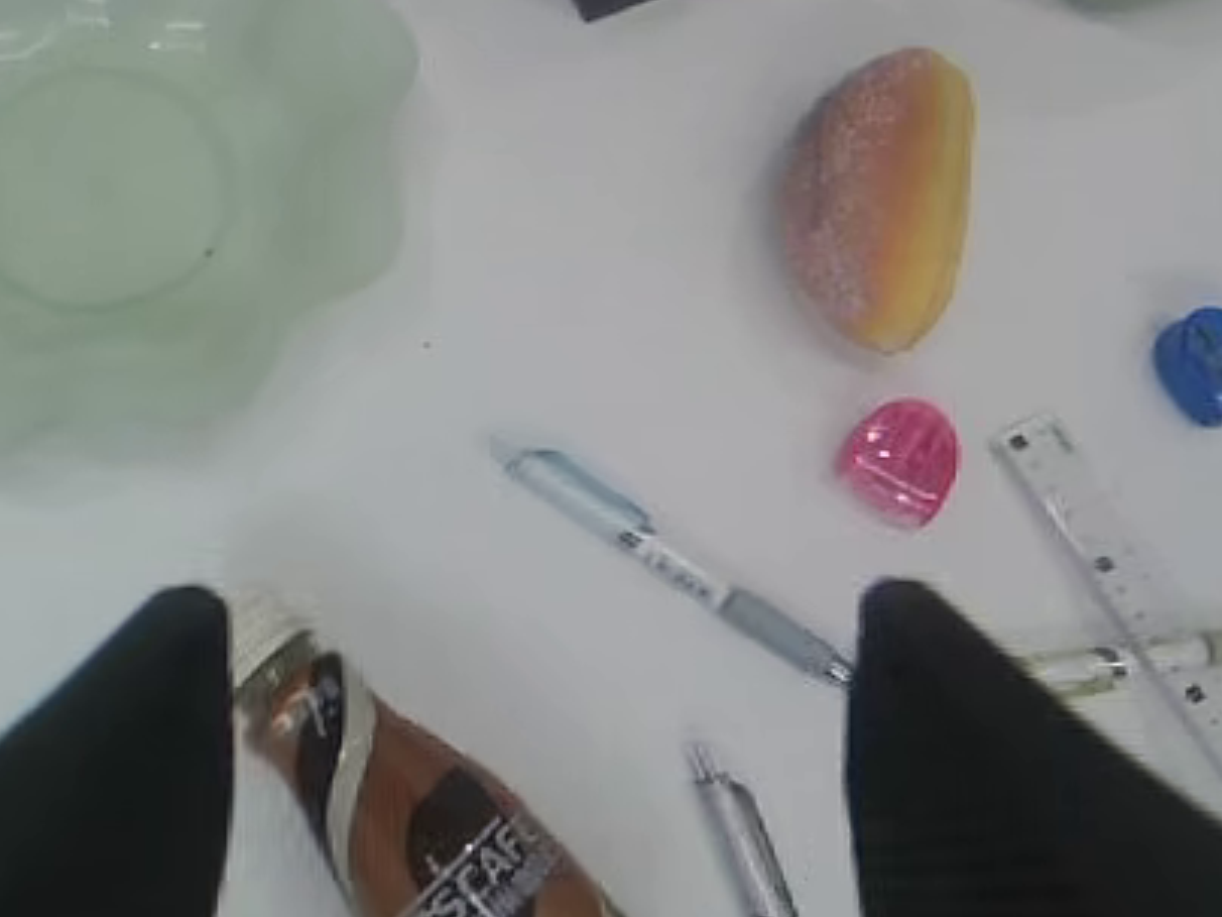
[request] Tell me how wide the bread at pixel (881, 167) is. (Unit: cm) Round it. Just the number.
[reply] 6
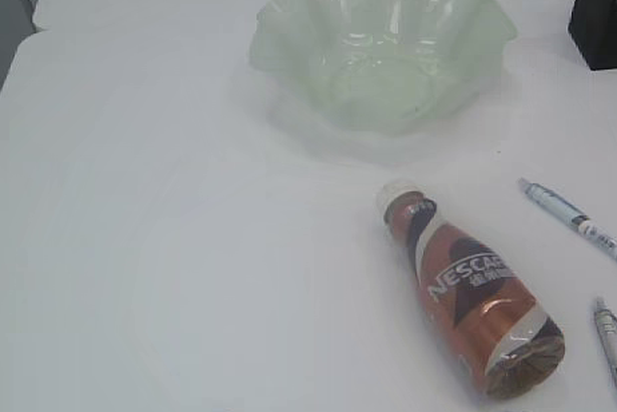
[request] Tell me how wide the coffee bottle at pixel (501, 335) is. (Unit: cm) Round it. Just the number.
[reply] 5
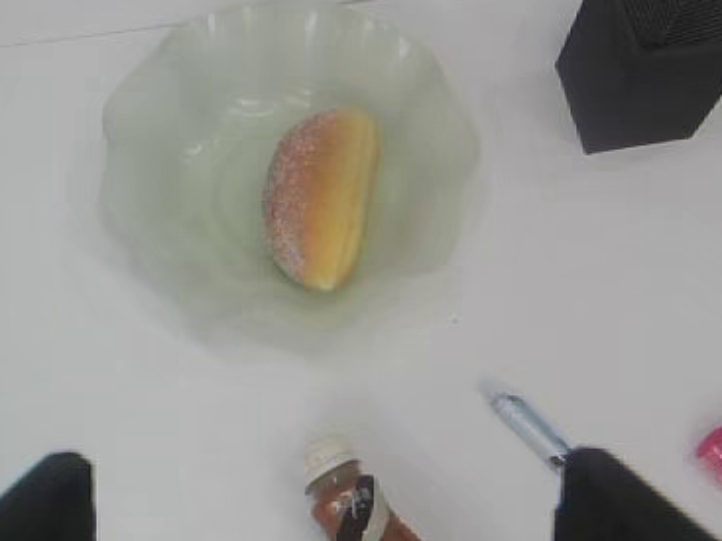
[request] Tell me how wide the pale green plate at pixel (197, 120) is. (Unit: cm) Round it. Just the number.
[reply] 21
